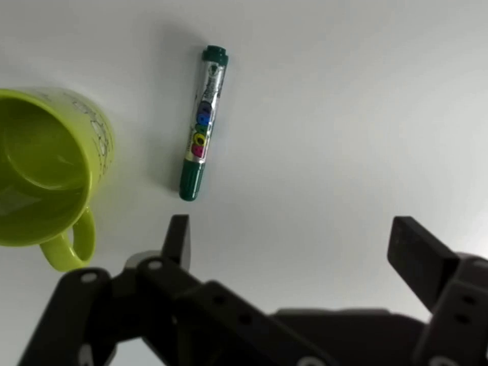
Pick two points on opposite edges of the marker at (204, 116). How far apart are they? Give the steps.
Physical size ≈ 12.0 cm
Endpoints: (190, 200), (216, 46)
Size in the image = sqrt((216 - 190)^2 + (200 - 46)^2) = 156 px
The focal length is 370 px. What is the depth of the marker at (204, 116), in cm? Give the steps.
Depth = focal length * physical size / size in the image = 370 * 12.0 / 156 = 28.5 cm
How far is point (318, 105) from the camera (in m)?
0.31
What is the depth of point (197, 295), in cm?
9.3
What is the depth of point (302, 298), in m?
0.35
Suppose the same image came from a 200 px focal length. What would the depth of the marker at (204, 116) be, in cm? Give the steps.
Depth = focal length * physical size / size in the image = 200 * 12.0 / 156 = 15.4 cm
